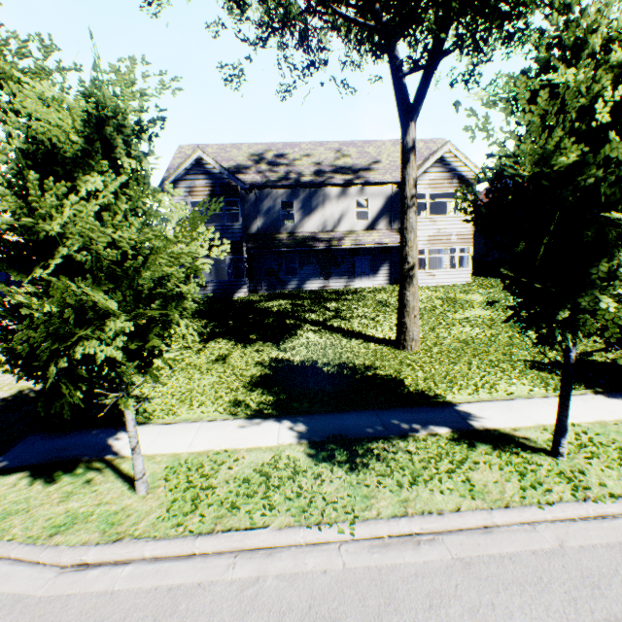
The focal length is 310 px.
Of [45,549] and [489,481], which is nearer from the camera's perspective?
[45,549]

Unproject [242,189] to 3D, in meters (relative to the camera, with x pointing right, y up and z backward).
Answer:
(-4.39, 7.81, -19.92)

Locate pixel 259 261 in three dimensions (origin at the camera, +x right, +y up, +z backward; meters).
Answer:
(-3.46, 3.33, -21.11)

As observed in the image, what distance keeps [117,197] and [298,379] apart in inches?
256

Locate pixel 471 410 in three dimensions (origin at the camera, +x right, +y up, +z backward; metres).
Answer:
(3.67, -2.27, -7.09)

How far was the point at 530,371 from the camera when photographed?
8992 mm

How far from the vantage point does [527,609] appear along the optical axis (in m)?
3.22

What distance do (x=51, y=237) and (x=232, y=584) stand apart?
4.50 m

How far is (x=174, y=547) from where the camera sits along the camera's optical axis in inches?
157

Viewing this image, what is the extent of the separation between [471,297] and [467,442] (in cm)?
1341

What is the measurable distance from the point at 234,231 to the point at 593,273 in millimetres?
18348

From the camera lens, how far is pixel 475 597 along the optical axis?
336 cm

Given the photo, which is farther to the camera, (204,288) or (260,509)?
(204,288)

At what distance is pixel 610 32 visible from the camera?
4.04m

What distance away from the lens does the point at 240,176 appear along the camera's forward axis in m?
20.9

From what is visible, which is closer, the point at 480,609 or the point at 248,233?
the point at 480,609

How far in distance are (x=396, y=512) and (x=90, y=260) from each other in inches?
199

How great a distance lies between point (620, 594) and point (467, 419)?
348cm

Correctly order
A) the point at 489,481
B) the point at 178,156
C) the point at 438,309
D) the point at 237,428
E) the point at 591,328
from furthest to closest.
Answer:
the point at 178,156 → the point at 438,309 → the point at 237,428 → the point at 489,481 → the point at 591,328

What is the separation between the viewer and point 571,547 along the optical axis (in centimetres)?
387

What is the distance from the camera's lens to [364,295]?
61.3ft

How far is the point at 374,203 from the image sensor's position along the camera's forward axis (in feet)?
68.7

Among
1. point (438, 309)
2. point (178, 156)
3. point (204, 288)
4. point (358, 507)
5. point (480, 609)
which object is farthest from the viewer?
point (178, 156)
